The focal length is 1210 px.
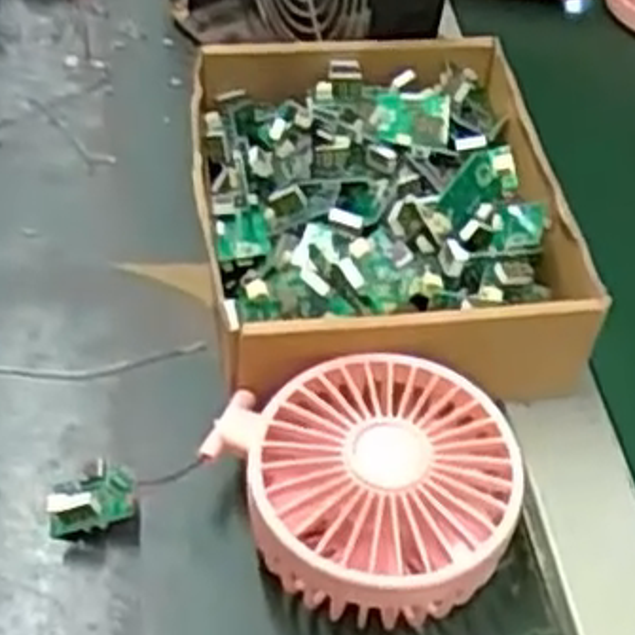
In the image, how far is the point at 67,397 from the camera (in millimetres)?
453

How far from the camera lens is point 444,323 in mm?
421

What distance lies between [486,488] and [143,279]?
0.173m

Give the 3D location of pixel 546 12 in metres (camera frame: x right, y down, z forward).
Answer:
(0.130, -0.173, 0.667)

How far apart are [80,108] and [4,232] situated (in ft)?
0.260

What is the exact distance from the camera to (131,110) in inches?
21.92

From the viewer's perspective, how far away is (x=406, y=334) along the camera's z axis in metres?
0.420

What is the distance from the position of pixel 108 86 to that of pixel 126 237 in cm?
9.5

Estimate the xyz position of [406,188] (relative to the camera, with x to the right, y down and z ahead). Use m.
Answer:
(0.035, -0.051, 0.469)

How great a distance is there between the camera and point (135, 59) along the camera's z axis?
58.8cm

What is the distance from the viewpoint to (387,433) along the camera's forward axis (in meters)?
0.396

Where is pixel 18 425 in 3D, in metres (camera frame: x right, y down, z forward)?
(-0.107, 0.038, 0.442)

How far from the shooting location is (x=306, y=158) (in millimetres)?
474

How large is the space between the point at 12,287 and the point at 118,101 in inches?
4.76

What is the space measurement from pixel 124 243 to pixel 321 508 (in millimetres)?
167

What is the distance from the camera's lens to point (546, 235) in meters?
0.463

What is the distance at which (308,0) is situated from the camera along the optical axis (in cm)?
55.6
